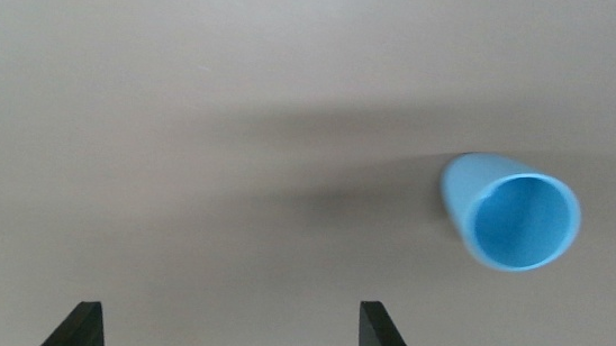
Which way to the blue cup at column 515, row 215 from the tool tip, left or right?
right
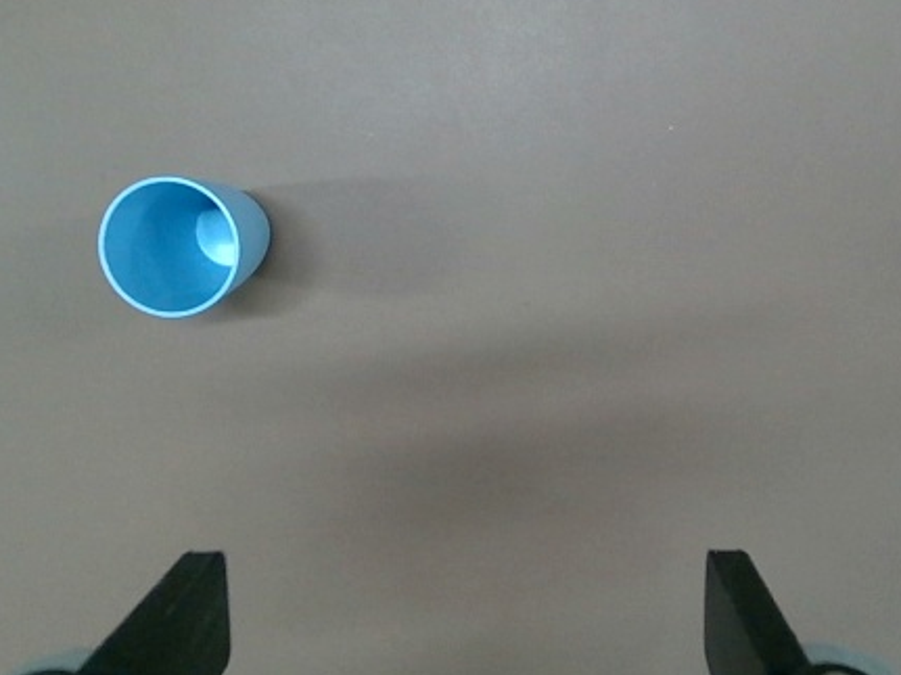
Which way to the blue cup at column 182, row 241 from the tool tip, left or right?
left
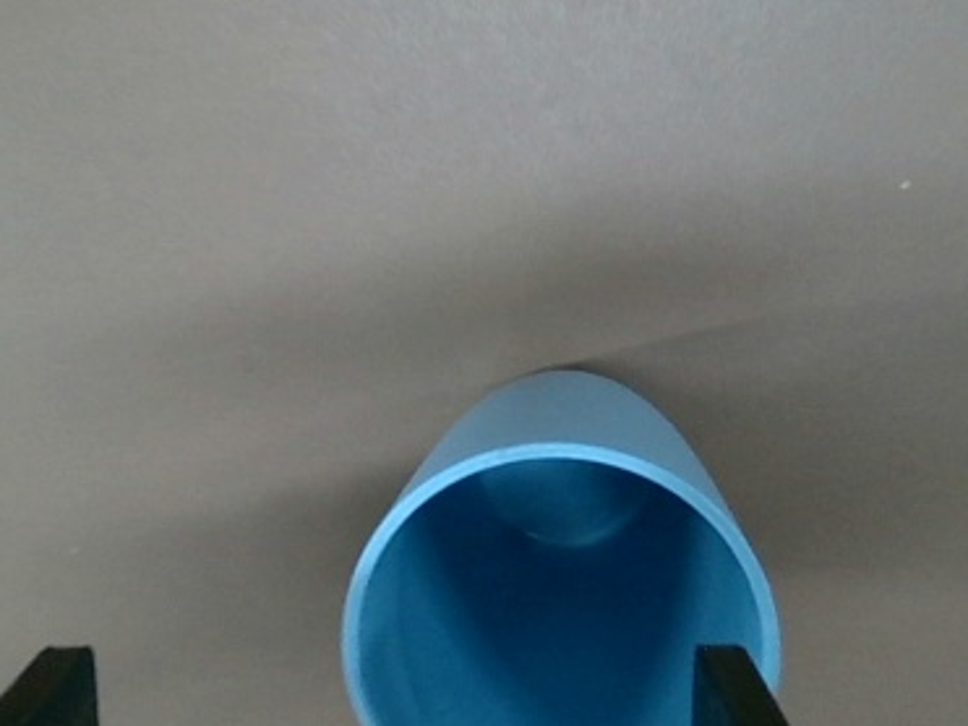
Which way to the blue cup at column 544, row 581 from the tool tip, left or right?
right
